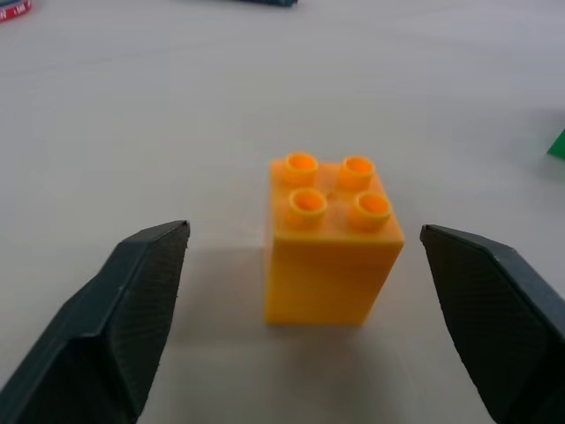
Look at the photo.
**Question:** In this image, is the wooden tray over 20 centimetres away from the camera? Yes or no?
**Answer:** I don't see the wooden tray anywhere in the frame.

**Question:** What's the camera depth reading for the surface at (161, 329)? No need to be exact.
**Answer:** 8 centimetres

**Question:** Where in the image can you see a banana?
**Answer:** I don't see a banana.

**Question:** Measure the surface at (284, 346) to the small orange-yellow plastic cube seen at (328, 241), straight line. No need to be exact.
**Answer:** 4 centimetres

